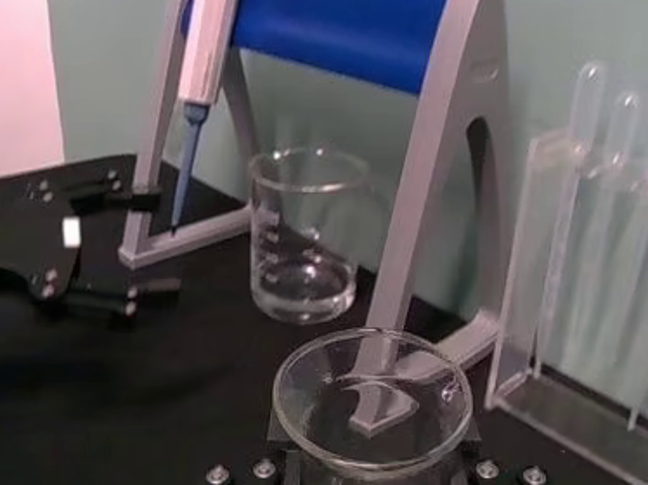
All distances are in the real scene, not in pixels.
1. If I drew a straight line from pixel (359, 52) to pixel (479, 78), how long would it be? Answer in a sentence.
My estimate is 8.2 cm.
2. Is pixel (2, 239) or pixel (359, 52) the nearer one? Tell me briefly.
Pixel (2, 239), it seems.
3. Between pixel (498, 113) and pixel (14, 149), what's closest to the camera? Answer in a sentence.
Pretty sure it's pixel (498, 113).
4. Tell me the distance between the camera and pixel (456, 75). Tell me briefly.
Roughly 36.8 cm.
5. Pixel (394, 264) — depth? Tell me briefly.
Close to 40.7 cm.
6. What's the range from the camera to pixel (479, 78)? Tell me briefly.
About 38.3 cm from the camera.
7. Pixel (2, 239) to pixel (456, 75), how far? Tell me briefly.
Around 25.9 cm.
